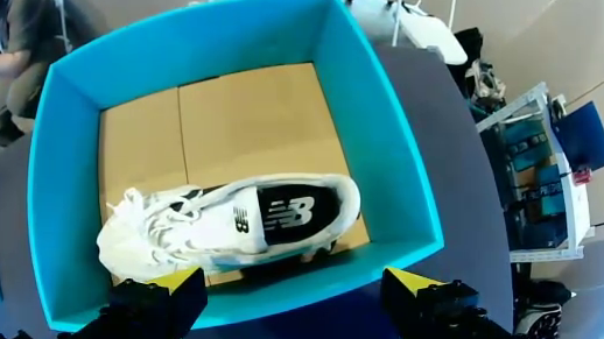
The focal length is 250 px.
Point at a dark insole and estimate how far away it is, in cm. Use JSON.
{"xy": [296, 210], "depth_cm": 25.8}
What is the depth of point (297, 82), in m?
0.345
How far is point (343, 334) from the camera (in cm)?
27.5
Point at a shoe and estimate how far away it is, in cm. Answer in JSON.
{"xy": [258, 220], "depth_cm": 18.7}
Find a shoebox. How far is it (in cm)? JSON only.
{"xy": [203, 43], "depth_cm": 25.7}
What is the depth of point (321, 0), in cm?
23.3
